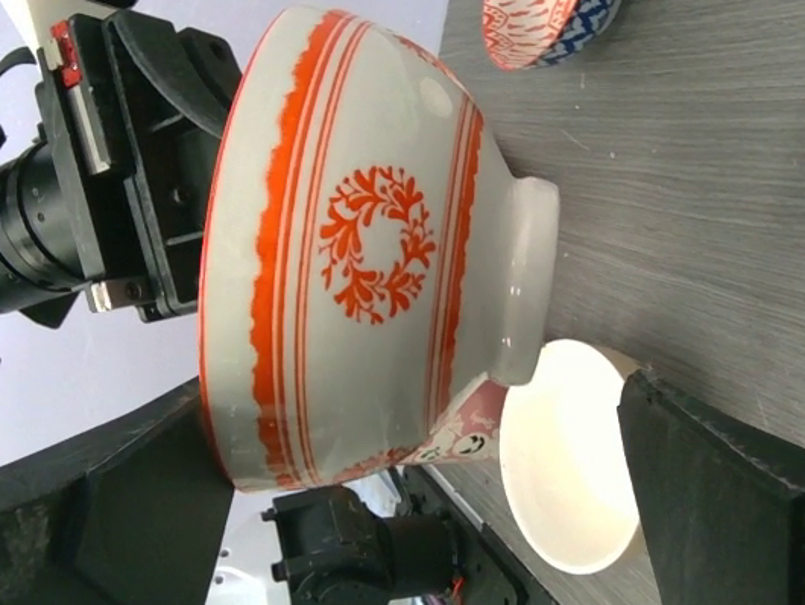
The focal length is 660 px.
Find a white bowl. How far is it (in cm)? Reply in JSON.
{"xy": [568, 485], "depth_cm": 37.3}
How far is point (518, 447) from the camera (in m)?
0.38
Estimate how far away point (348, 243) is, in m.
0.10
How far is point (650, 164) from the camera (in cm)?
38.5
